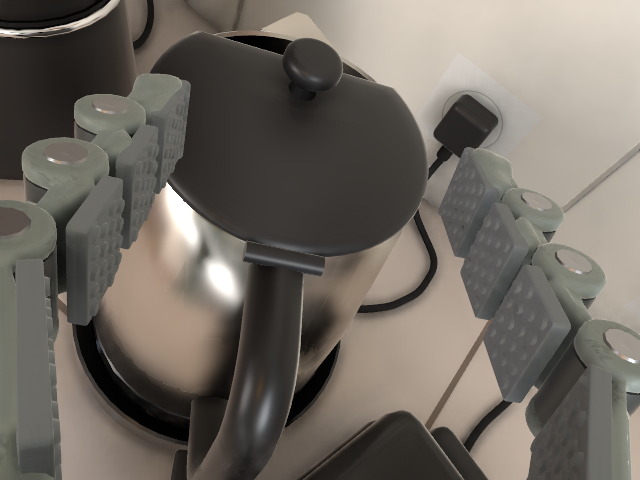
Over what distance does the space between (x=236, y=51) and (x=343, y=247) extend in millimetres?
97

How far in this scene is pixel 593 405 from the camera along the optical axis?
86 millimetres

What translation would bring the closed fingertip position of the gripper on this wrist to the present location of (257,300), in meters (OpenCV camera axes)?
(-0.021, 0.037, 0.041)

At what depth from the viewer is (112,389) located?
335 mm

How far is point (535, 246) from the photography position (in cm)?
12.2

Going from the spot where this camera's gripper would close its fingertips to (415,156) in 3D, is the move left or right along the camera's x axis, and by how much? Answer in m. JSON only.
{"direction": "right", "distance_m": 0.040}

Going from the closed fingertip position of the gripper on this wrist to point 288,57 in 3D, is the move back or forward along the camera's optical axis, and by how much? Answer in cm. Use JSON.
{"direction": "forward", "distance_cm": 6.7}

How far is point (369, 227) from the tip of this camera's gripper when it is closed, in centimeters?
6.8

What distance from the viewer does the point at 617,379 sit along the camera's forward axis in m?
0.093

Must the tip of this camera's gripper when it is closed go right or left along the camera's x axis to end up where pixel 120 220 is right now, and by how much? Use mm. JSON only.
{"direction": "left", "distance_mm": 38}

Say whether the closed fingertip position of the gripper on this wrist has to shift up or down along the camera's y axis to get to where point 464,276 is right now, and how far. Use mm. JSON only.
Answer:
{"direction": "down", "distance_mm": 26}

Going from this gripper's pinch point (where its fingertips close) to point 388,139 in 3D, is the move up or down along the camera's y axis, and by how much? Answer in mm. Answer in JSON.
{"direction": "up", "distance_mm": 25}

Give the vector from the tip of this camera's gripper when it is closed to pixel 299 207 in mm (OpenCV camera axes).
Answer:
(-8, 5, 56)

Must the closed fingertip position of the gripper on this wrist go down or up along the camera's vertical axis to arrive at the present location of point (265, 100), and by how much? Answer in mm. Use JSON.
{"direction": "up", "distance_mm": 38}

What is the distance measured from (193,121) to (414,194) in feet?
0.298

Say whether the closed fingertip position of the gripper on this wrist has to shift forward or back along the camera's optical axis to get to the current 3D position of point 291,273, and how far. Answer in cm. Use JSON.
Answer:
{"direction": "forward", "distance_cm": 4.9}

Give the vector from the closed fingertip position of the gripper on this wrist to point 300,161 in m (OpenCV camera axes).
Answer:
(-0.008, -0.013, 0.065)

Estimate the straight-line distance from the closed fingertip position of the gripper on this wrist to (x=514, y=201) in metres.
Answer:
0.048

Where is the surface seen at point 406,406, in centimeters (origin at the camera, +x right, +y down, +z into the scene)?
(6.3, 12.0, 41.2)

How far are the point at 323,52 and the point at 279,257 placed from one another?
0.084 m
